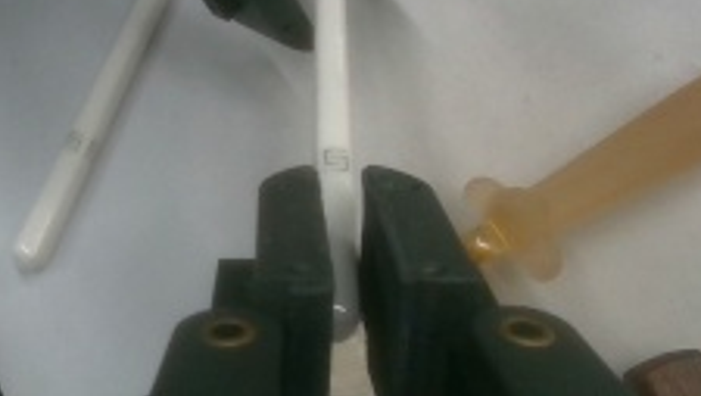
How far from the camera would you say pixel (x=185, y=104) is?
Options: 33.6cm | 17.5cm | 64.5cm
17.5cm
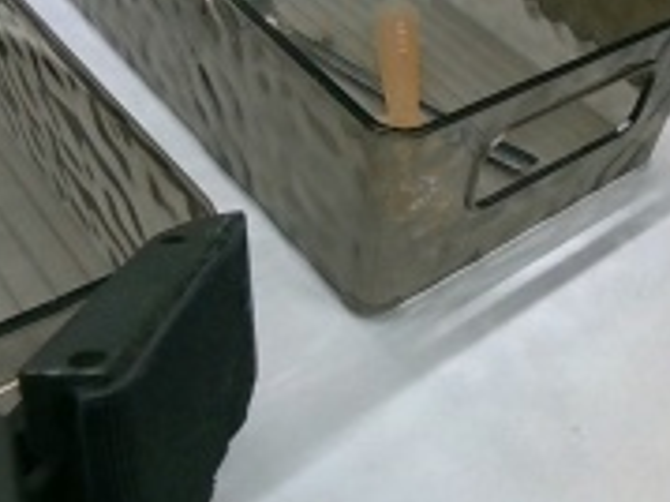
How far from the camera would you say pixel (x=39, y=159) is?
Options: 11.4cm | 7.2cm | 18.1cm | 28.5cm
28.5cm
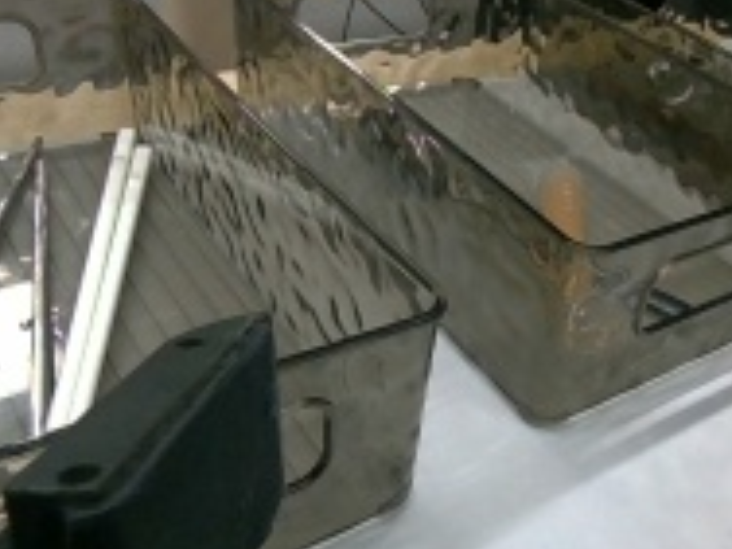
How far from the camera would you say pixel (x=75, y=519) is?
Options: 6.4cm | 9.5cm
6.4cm
